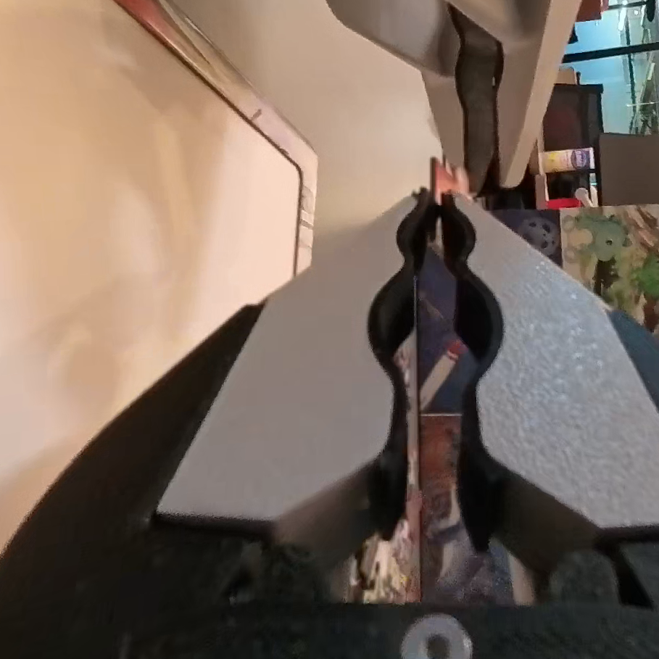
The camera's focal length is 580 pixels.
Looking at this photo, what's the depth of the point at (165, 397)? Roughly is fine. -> ~0.09 metres
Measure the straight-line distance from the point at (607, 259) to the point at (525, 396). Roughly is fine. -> ~0.37 metres
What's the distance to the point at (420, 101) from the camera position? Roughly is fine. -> ~0.47 metres
